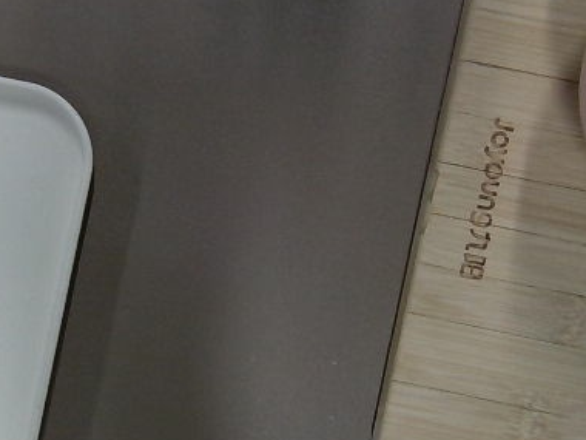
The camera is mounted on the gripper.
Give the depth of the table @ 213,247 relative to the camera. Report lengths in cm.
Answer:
32.7 centimetres
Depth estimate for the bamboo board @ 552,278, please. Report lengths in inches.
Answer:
12.5 inches
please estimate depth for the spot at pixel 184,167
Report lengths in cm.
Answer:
32.5 centimetres
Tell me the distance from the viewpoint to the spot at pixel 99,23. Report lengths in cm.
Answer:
32.0 centimetres
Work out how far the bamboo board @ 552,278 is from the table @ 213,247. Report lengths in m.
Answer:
0.149 metres
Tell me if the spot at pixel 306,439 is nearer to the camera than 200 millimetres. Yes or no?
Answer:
no
